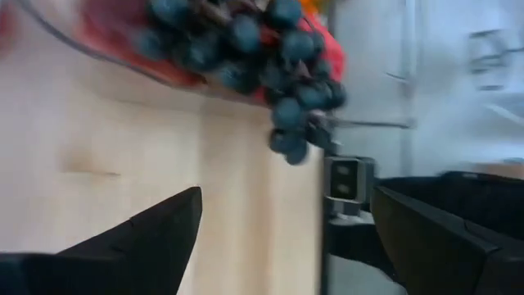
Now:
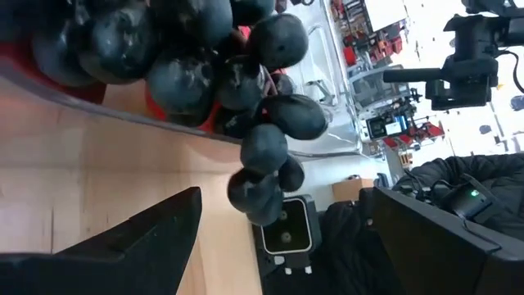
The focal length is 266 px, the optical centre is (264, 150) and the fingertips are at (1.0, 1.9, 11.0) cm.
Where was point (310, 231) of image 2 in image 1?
[362, 188]
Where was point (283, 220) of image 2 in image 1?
[343, 175]
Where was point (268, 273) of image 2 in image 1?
[328, 214]
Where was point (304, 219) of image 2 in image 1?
[356, 177]
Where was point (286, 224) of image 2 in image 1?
[344, 178]
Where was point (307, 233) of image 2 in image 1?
[357, 189]
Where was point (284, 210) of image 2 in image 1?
[345, 166]
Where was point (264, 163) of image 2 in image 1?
[283, 123]
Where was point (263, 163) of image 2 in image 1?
[283, 123]
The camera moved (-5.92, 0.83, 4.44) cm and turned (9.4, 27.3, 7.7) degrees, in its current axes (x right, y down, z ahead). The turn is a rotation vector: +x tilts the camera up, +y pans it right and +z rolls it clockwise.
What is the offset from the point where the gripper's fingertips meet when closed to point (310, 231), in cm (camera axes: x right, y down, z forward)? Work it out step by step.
Match in image 1: (362, 188)
Lens distortion: small
Without the rotation = (362, 188) rotated by (-9.4, -27.3, -7.7) degrees = (239, 226)
Disparity in x = 239 - 310 = -71 px
Pixels from centre = 239 - 264 = -25 px
Depth = (focal length * move right - pixels from centre * move ahead) / disparity = (266 * (-5.92) - (-25) * 4.44) / (-71) = (-1574.72 - (-111)) / (-71) = -1463.72 / (-71) = 20.6 cm
Right of the camera = (x - centre x) * depth / focal length = (310 - 264) * 20.6 / 266 = 3.6 cm
Down from the camera = (y - centre y) * depth / focal length = (231 - 150) * 20.6 / 266 = 6.3 cm
From the fingertips = (right, down, depth) - fingertips = (3.6, 6.3, 20.6) - (1.0, 1.9, 11.0) = (2.6, 4.4, 9.6) cm
Between the fingers? no
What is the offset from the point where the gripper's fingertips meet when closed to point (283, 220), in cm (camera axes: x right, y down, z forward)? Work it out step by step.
Match in image 1: (343, 175)
Lens distortion: small
Without the rotation = (343, 175) rotated by (-9.4, -27.3, -7.7) degrees = (220, 217)
Disparity in x = 220 - 283 = -63 px
Pixels from centre = 220 - 264 = -44 px
Depth = (focal length * move right - pixels from centre * move ahead) / disparity = (266 * (-5.92) - (-44) * 4.44) / (-63) = (-1574.72 - (-195.36)) / (-63) = -1379.36 / (-63) = 21.9 cm
Right of the camera = (x - centre x) * depth / focal length = (283 - 264) * 21.9 / 266 = 1.6 cm
Down from the camera = (y - centre y) * depth / focal length = (220 - 150) * 21.9 / 266 = 5.8 cm
From the fingertips = (right, down, depth) - fingertips = (1.6, 5.8, 21.9) - (1.0, 1.9, 11.0) = (0.6, 3.9, 10.9) cm
Between the fingers? no
